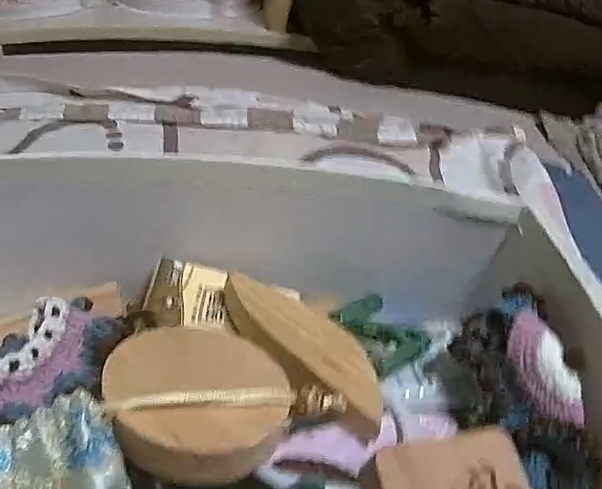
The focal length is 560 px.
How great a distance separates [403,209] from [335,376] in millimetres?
104

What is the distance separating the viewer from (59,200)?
243mm

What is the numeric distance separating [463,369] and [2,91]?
1.389 ft

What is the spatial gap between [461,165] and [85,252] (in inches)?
14.06

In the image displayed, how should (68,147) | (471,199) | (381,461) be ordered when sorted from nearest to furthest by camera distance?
(381,461) → (471,199) → (68,147)

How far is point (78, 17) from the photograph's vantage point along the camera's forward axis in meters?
0.63

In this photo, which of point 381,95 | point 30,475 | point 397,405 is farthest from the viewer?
point 381,95

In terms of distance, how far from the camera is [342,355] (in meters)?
0.23

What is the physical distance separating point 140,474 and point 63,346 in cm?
7.0

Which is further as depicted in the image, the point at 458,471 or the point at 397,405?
the point at 397,405

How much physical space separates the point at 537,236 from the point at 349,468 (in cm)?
16.9

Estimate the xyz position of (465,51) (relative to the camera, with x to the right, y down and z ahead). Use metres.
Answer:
(0.188, -0.230, 0.606)

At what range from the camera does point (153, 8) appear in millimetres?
659

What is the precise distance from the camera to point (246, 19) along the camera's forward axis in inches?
26.36

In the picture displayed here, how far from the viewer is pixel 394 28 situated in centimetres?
58.9

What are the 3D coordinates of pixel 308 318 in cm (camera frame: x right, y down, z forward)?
(0.3, 3.2, 24.2)

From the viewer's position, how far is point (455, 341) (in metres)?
0.24

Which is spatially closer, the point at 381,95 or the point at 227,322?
the point at 227,322

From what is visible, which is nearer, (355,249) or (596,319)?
(596,319)

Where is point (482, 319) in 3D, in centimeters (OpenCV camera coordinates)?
(8.8, 3.3, 26.0)

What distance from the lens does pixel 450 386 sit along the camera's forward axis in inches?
9.56

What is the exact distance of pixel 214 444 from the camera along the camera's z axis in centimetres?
16.5

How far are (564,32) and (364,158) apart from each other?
34.5cm
